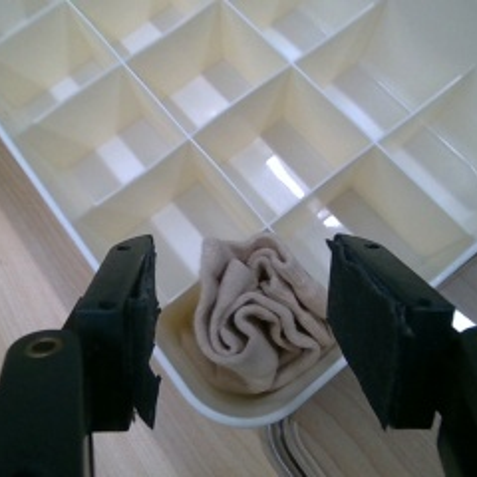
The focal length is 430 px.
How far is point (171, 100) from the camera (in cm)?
26.5
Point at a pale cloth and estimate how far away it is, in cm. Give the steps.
Pixel: (263, 334)
Opposite edges: (253, 236), (269, 390)
Apparent size = √((269 − 253)² + (390 − 236)²) = 155 px
Physical size ≈ 6.1 cm
Depth = focal length × physical size ÷ apparent size = 430 × 6.1 ÷ 155 = 16.9 cm
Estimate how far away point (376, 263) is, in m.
0.085
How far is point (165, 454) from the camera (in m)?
0.214
